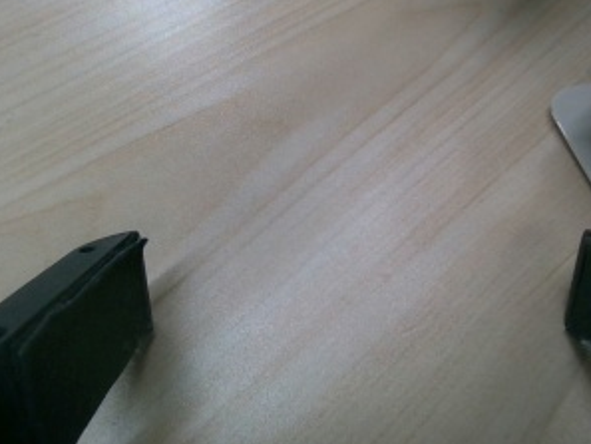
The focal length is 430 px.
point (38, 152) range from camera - 12 centimetres
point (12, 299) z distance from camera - 6 centimetres
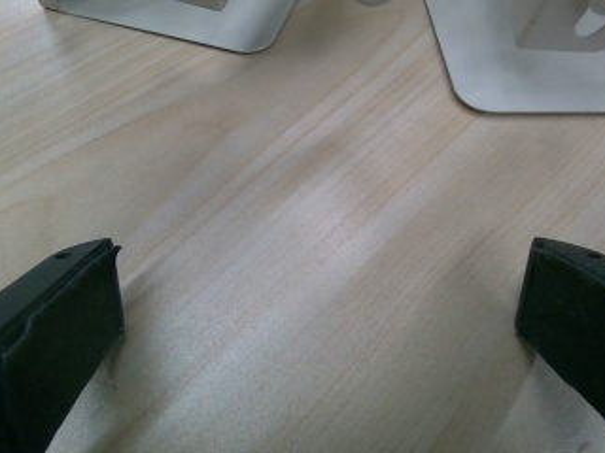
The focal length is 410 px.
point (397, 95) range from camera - 13 centimetres
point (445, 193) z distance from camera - 12 centimetres
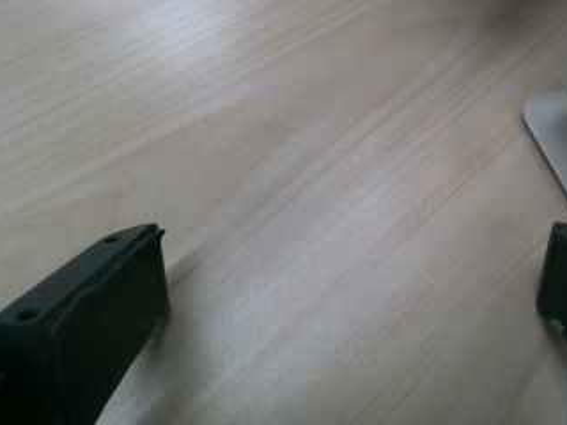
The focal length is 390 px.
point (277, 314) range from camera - 10 centimetres
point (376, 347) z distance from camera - 9 centimetres
